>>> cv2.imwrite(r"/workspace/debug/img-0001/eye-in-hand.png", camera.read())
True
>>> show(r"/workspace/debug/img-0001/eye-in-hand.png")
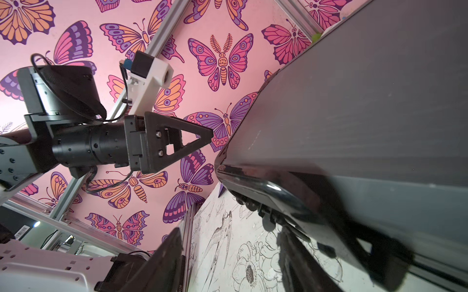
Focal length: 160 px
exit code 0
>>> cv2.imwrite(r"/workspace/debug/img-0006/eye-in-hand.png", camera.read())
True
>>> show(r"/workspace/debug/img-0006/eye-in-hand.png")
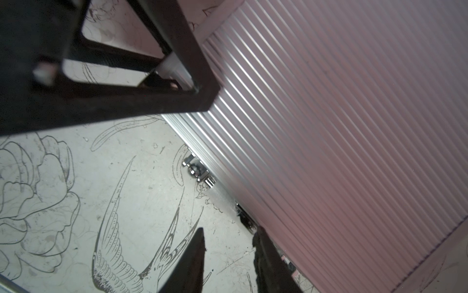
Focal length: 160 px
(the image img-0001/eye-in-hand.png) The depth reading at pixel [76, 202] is 59.7 centimetres.
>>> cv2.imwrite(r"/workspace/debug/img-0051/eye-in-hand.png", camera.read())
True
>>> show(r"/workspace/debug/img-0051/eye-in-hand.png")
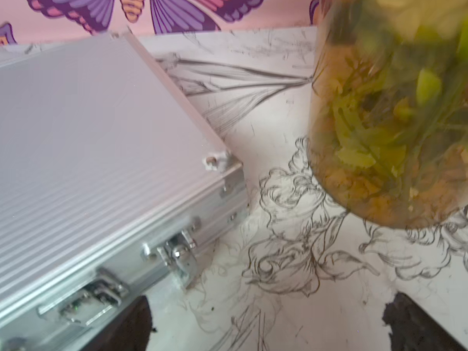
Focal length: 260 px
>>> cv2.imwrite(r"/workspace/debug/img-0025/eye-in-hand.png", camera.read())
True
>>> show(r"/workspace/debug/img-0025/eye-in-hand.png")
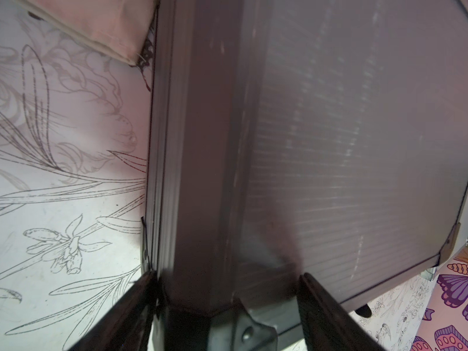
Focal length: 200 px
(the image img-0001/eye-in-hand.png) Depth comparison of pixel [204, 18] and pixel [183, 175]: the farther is pixel [183, 175].
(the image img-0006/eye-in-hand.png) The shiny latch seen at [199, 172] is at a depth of 15.8 centimetres.
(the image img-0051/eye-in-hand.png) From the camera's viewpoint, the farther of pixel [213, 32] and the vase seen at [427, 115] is pixel [213, 32].
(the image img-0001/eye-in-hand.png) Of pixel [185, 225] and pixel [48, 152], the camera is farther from pixel [185, 225].
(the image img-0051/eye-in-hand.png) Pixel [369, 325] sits 15.8 centimetres from the camera.
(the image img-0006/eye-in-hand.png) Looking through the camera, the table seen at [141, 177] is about 15.6 centimetres away.
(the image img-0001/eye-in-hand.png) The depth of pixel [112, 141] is 20.5 centimetres.
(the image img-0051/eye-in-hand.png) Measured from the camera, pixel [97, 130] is 18.9 centimetres away.
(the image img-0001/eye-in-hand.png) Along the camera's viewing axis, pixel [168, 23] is 48.8 centimetres out.
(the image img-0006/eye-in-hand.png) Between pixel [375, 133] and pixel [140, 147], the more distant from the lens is pixel [140, 147].
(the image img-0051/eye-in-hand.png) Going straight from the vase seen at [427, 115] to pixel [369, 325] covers 12.4 centimetres.
